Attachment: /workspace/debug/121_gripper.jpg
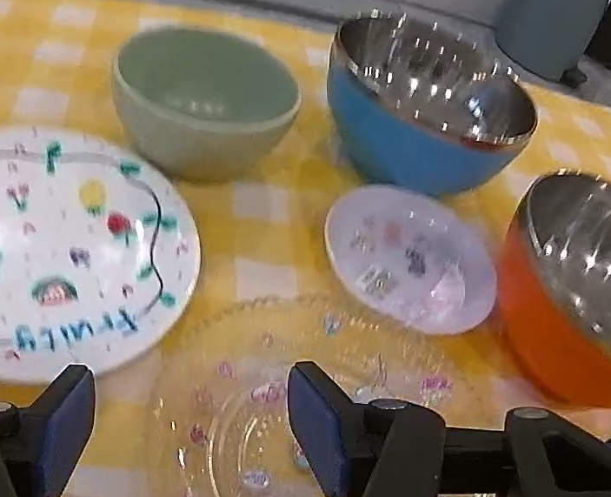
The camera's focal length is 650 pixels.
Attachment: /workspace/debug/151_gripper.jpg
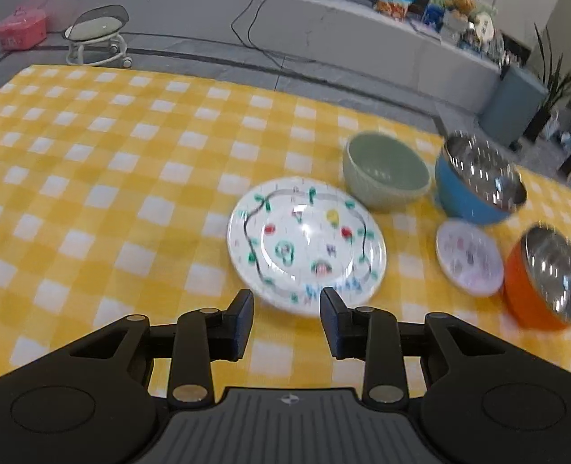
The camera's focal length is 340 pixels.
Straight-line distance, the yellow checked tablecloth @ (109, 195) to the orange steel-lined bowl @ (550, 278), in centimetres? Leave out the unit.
48.8

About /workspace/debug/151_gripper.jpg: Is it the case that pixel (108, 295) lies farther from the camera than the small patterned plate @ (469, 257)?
No

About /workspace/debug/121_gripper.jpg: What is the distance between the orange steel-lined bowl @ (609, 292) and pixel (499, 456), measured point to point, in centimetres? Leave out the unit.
26.1

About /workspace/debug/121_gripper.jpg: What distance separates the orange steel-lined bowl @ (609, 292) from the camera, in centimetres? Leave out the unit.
32.0

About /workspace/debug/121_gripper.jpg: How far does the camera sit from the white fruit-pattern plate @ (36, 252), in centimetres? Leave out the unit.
26.5

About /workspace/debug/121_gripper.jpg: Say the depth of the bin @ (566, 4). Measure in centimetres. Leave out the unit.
148.2

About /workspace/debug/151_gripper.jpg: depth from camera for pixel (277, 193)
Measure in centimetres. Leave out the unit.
32.7

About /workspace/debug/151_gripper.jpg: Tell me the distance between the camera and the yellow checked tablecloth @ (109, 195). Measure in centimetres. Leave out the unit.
29.6

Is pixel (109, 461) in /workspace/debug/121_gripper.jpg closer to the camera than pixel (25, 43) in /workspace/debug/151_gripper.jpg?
Yes

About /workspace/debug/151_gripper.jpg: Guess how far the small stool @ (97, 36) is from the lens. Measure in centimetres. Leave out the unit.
99.3

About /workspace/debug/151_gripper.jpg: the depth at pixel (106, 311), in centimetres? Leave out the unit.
23.1

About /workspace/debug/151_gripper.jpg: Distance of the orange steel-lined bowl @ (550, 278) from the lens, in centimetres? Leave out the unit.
29.6

